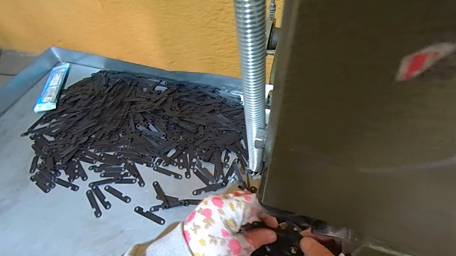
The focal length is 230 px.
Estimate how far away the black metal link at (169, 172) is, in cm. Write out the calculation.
Edge pixels: (153, 167), (182, 177)
Real span: about 5.0 cm
Span in pixels = sqrt((182 - 153)^2 + (177 - 167)^2) = 31 px
Distance from the camera = focal length * real span / span in pixels = 230 * 5.0 / 31 = 37.1 cm
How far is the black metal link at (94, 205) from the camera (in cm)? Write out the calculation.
Edge pixels: (88, 190), (99, 217)
Real span: about 4.6 cm
Span in pixels = sqrt((99 - 88)^2 + (217 - 190)^2) = 29 px
Distance from the camera = focal length * real span / span in pixels = 230 * 4.6 / 29 = 36.5 cm
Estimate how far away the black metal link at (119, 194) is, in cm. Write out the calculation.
Edge pixels: (105, 186), (130, 201)
Real span: about 4.6 cm
Span in pixels = sqrt((130 - 105)^2 + (201 - 186)^2) = 29 px
Distance from the camera = focal length * real span / span in pixels = 230 * 4.6 / 29 = 36.5 cm
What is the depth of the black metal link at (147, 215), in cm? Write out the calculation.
Edge pixels: (134, 207), (164, 223)
Real span: about 5.0 cm
Span in pixels = sqrt((164 - 134)^2 + (223 - 207)^2) = 34 px
Distance from the camera = focal length * real span / span in pixels = 230 * 5.0 / 34 = 33.8 cm
